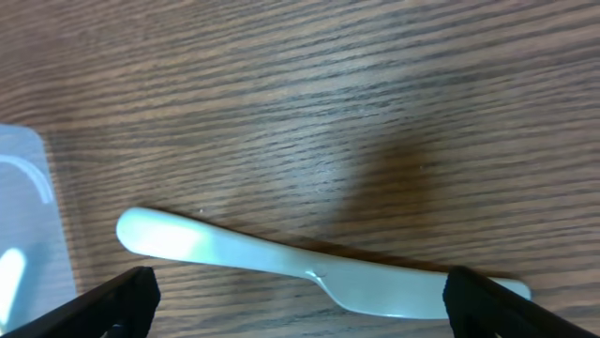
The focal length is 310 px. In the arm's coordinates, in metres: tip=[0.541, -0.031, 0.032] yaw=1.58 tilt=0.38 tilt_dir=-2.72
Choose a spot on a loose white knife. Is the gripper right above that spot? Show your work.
Loose white knife: pixel (282, 258)
Going straight down, the gripper lands at: (311, 241)
Gap right in the picture ≈ -0.012 m
Gap up in the picture ≈ -0.008 m
Picture right, in the arm's axes = (cos(yaw), sin(yaw)) = (cos(1.58), sin(1.58)) = (-0.009, 1.000)
Picture up, in the arm's axes = (-sin(yaw), cos(yaw)) = (-1.000, -0.009)
Move = gap right * picture right + gap up * picture up = -0.012 * (-0.009, 1.000) + (-0.008) * (-1.000, -0.009) = (0.008, -0.012) m
Goal = tip + move = (0.541, -0.031) + (0.008, -0.012) = (0.549, -0.043) m
Distance to move = sqrt(0.008^2 + (-0.012)^2) = 0.014 m
Lined up (within 0.02 m)? 0.014 < 0.02, so yes
